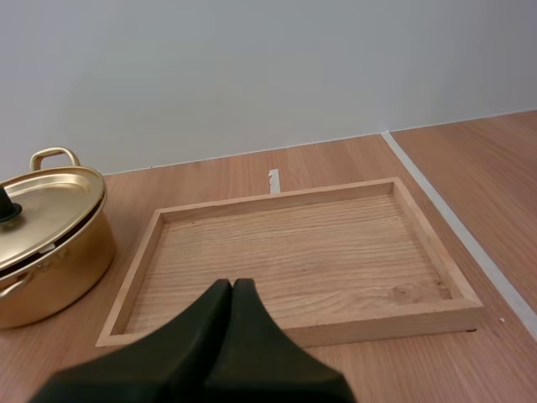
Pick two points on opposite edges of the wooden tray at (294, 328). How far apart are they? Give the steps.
Physical span ≈ 26.1 cm
Edge pixels: (120, 288), (447, 252)
Span in the image = √((447 − 120)² + (288 − 252)²) = 329 px
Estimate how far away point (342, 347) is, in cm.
22.2
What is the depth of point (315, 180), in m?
0.398
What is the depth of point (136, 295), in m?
0.273
